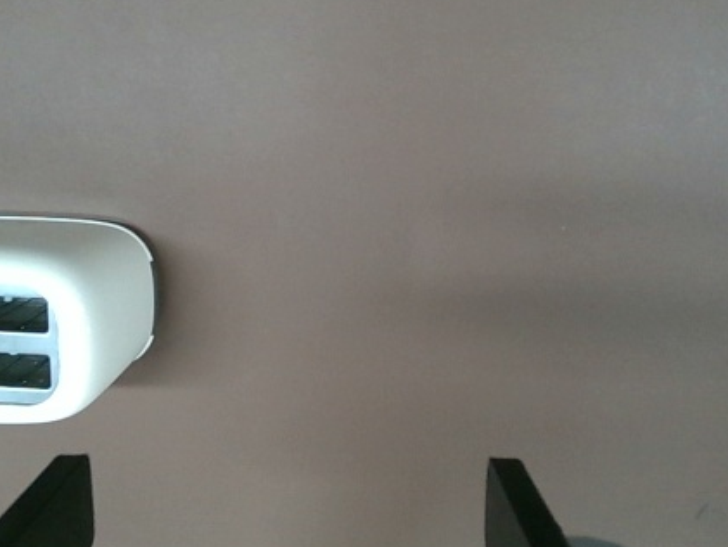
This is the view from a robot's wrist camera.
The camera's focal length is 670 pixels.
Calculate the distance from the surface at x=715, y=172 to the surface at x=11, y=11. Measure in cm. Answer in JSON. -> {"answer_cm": 64.2}
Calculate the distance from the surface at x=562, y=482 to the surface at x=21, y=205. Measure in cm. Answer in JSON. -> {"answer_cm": 57.8}
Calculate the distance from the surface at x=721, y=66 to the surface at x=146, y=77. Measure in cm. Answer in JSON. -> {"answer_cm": 50.5}
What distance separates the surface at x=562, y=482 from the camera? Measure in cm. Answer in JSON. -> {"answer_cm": 66.9}
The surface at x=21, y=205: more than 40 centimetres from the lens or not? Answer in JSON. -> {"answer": true}
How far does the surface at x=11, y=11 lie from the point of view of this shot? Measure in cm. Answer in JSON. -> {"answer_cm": 56.4}
